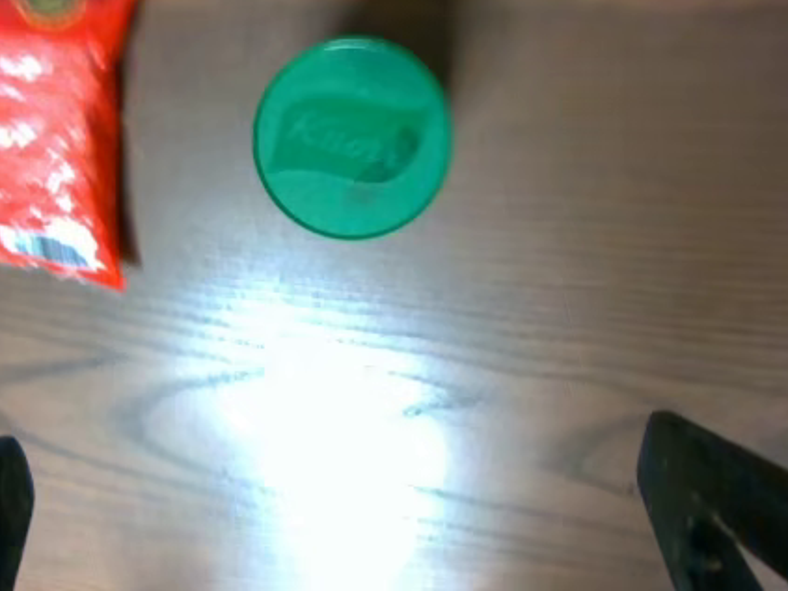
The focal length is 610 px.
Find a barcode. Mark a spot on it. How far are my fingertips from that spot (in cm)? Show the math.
Where the fingertips would meet: at (317, 474), depth ≈ 9.5 cm
Barcode: at (45, 247), depth ≈ 28.6 cm
Forward = object depth - fingertip depth = 28.6 - 9.5 = 19.1 cm
Right of the fingertips ≈ -12.9 cm
Down from the fingertips ≈ -3.7 cm
Straight-line distance = sqrt(forward^2 + right^2 + down^2) = sqrt(19.1^2 + (-12.9)^2 + (-3.7)^2) = 23.3 cm
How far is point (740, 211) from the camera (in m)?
0.261
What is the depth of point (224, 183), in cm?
29.4
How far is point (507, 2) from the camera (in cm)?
25.3
